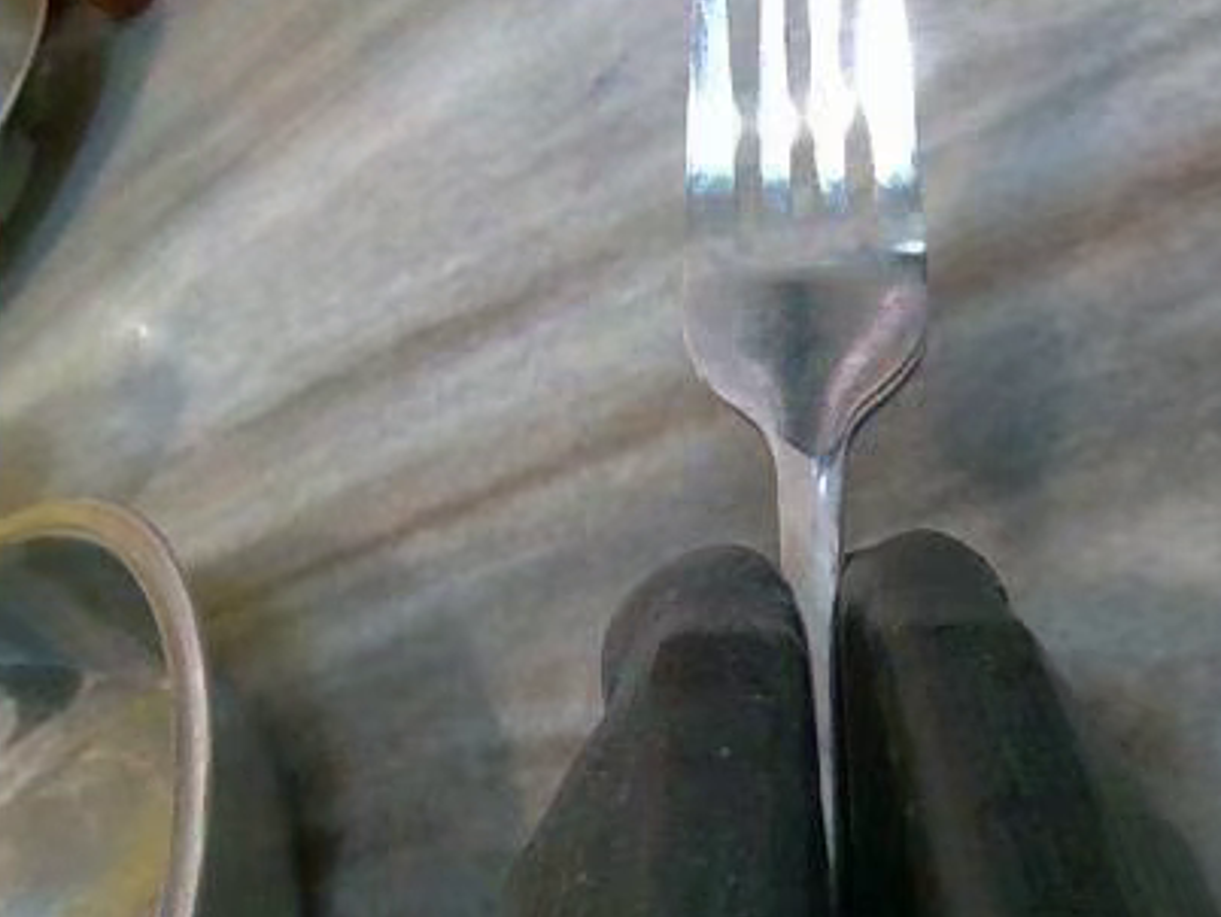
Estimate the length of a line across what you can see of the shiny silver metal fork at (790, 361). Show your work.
True size ≈ 2.2 cm
Opposite edges: (694, 361), (915, 361)
Size in pixels = 915 - 694 = 221 px
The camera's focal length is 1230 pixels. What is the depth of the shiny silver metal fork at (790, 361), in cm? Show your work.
Distance from the camera = focal length * true size / size in pixels = 1230 * 2.2 / 221 = 12.2 cm
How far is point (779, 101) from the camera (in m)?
0.133
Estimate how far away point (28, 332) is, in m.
0.330
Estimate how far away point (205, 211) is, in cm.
28.9
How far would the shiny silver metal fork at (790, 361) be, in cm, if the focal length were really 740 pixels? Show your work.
Distance from the camera = focal length * true size / size in pixels = 740 * 2.2 / 221 = 7.4 cm
